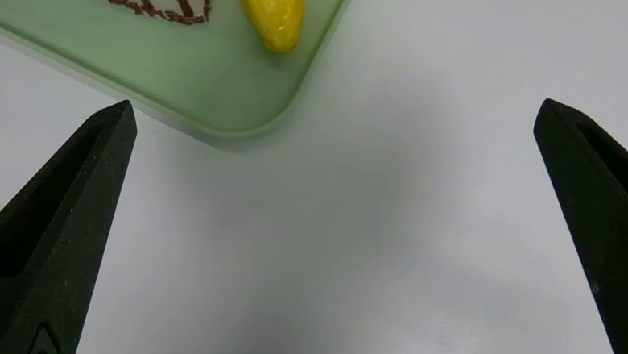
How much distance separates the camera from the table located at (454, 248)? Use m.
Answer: 0.245 m.
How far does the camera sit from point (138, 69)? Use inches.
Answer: 10.3 in.
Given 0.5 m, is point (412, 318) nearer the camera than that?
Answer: Yes.
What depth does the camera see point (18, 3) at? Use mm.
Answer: 269 mm.
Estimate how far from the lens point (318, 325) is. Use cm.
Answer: 24.1 cm.
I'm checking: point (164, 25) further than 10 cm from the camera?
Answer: Yes.
